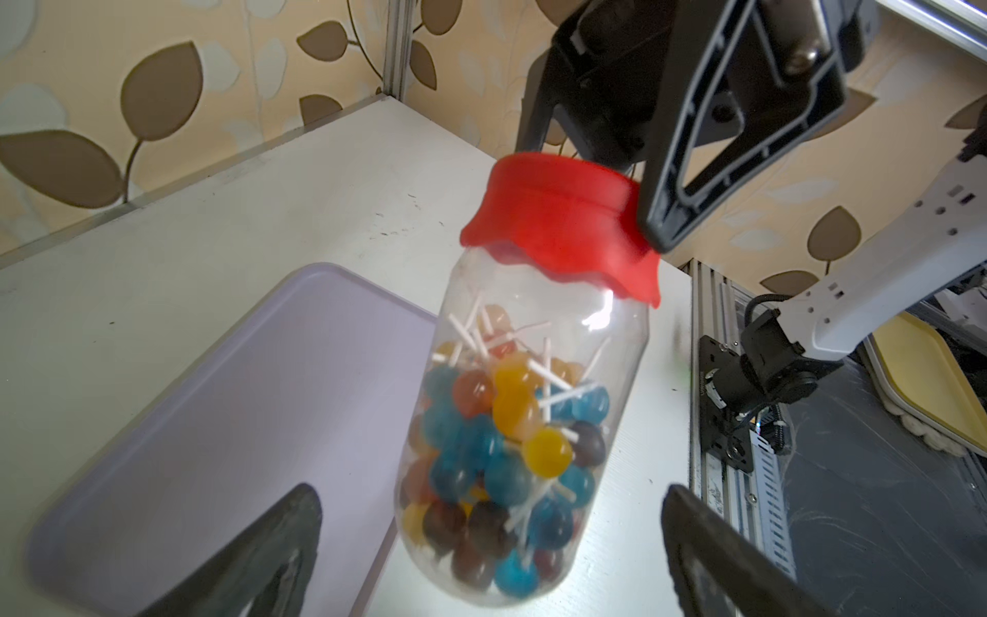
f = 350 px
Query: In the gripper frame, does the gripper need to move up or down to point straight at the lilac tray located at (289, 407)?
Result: down
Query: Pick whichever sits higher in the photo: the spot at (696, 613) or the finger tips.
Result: the finger tips
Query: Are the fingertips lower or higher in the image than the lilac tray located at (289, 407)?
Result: lower
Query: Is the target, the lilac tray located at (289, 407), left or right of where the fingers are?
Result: left
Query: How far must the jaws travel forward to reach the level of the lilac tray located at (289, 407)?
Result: ~0.18 m
